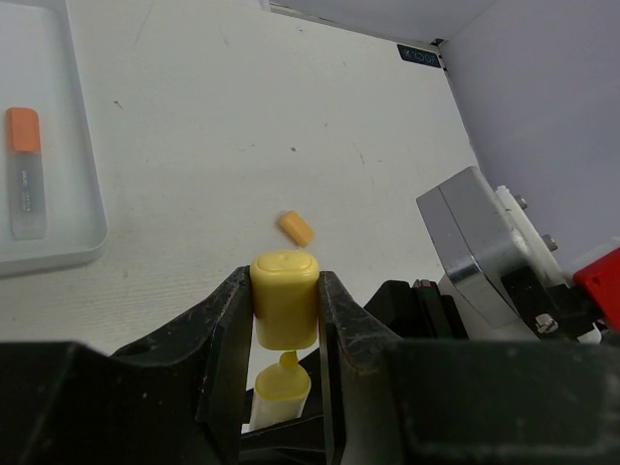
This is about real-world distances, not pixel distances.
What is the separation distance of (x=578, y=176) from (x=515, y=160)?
106 millimetres

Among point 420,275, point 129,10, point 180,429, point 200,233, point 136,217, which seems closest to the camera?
point 180,429

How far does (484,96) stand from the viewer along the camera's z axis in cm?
75.1

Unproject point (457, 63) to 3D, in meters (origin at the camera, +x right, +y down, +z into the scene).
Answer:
(0.295, -0.337, 0.789)

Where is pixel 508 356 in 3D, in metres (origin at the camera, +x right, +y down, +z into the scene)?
(0.017, 0.011, 0.034)

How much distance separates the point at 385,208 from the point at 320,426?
41.7 cm

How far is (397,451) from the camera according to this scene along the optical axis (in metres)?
0.04

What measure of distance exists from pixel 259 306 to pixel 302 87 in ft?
1.53

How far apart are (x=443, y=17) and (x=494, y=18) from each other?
0.09 metres

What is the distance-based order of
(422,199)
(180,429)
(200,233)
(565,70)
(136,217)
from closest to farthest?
1. (180,429)
2. (422,199)
3. (136,217)
4. (200,233)
5. (565,70)

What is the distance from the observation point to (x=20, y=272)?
311 millimetres

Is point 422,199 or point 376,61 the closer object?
point 422,199

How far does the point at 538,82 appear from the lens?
2.215 ft

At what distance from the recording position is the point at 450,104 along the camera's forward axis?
72.5cm

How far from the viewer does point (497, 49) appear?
72.4cm

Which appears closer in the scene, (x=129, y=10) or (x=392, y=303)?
(x=392, y=303)

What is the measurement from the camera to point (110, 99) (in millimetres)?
396

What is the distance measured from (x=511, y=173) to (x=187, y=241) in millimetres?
605

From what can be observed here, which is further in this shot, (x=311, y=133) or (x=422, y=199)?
(x=311, y=133)

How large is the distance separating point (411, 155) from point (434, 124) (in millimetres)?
102

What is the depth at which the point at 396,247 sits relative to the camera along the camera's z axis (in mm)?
543

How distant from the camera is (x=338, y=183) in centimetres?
52.4

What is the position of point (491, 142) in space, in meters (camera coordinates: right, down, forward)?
(0.344, -0.171, 0.750)
